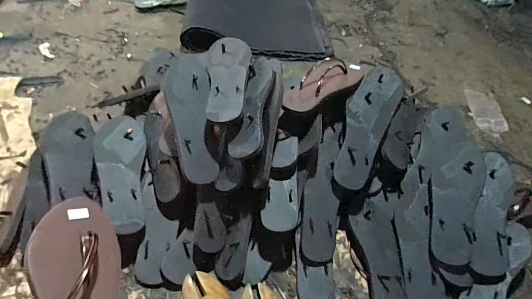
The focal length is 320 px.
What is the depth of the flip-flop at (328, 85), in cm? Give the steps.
Opposite edges: (290, 109), (364, 68)
Physical span ≈ 18.7 cm
Span in the image = √((364 − 290)² + (109 − 68)²) = 85 px
Distance = focal length × physical span / span in the image = 320 × 18.7 / 85 = 70.4 cm
